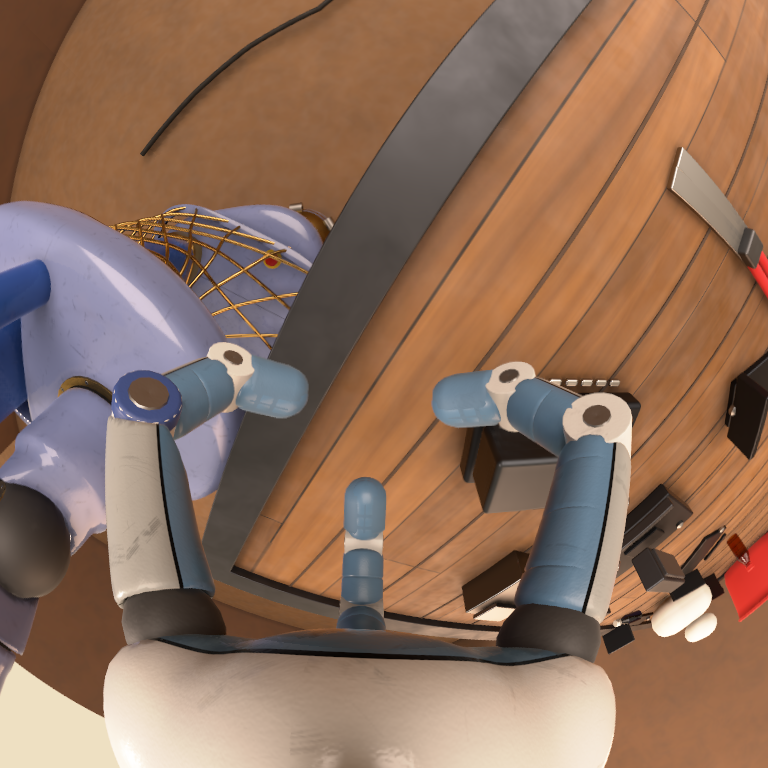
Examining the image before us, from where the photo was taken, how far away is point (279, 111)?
0.74 meters

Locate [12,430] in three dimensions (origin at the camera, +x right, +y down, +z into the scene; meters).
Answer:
(-2.574, 0.322, 1.294)

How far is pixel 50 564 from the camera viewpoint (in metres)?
0.15

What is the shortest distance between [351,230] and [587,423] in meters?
0.19

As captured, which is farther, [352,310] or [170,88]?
[170,88]

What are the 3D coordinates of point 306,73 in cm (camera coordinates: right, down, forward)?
(-23.0, -92.1, 68.3)

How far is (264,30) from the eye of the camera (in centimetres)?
58.3

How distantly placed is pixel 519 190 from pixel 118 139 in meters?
1.37

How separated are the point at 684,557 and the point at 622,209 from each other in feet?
2.87

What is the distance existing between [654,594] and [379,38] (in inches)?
72.72

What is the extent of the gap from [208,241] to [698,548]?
1.44 meters

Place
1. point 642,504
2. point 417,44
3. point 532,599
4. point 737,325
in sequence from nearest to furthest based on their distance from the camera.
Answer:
point 532,599 < point 737,325 < point 642,504 < point 417,44

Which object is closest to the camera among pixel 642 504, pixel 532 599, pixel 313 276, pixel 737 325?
pixel 532 599

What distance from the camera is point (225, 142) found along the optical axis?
0.78 m

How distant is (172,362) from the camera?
0.865 feet

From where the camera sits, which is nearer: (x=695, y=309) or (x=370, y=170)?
(x=370, y=170)

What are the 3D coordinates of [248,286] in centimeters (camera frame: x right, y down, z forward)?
(-33.4, -24.1, 76.5)

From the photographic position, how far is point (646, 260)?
0.728 ft

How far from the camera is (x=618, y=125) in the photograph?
0.547ft

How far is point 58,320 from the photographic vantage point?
0.23 meters

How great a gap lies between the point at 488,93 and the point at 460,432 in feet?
0.92

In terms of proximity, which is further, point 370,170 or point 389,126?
point 389,126

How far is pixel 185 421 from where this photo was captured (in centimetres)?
7.4
